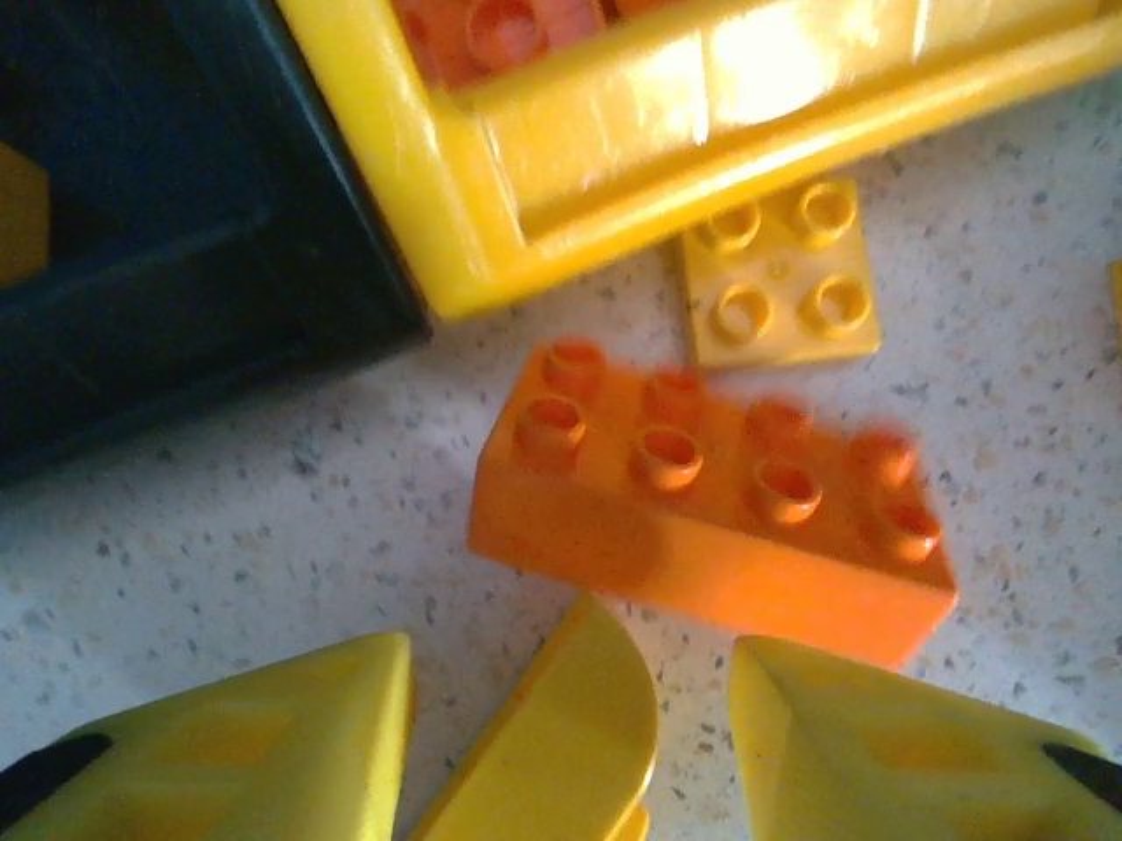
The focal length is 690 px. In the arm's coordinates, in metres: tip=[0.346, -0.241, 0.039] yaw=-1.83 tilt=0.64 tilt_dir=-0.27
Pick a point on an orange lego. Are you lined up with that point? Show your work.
Orange lego: pixel (637, 486)
Spot straight below the gripper: (570, 670)
Gap right in the image ≈ 0.009 m
Gap up in the image ≈ 0.024 m
Image right, in the arm's axes = (cos(yaw), sin(yaw)) = (cos(-1.83), sin(-1.83)) = (-0.256, -0.967)
Image up, in the arm's axes = (-sin(yaw), cos(yaw)) = (0.967, -0.256)
Move = gap right · image right + gap up · image up = 0.009 · (-0.256, -0.967) + 0.024 · (0.967, -0.256) = (0.021, -0.015) m
New position = tip + move = (0.346, -0.241) + (0.021, -0.015) = (0.367, -0.256) m
Distance to move = √(0.021² + (-0.015)²) = 0.026 m
Lined up (within 0.02 m)? 0.026 ≥ 0.02, so no
